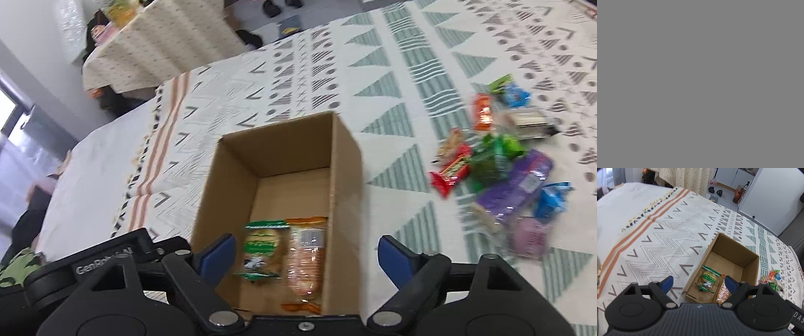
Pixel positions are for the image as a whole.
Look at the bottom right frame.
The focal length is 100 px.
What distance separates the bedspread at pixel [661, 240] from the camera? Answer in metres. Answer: 0.348 m.
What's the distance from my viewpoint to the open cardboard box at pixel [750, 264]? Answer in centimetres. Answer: 29.2 cm.
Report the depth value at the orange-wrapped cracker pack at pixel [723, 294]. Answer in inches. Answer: 9.9 in.
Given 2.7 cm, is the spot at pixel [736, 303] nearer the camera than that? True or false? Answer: False.
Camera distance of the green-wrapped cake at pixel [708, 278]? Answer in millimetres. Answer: 274 mm.
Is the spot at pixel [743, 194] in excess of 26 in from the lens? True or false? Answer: True.
